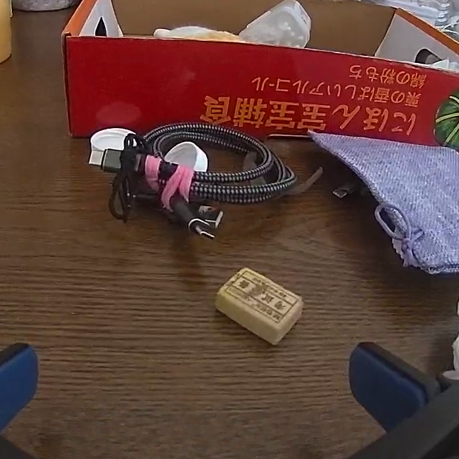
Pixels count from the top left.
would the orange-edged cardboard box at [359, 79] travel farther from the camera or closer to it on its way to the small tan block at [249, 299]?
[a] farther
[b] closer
b
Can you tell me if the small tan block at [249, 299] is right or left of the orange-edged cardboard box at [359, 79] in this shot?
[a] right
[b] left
b
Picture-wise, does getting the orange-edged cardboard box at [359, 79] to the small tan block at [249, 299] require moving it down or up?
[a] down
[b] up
a
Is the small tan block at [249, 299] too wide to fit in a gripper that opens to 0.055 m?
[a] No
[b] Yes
a
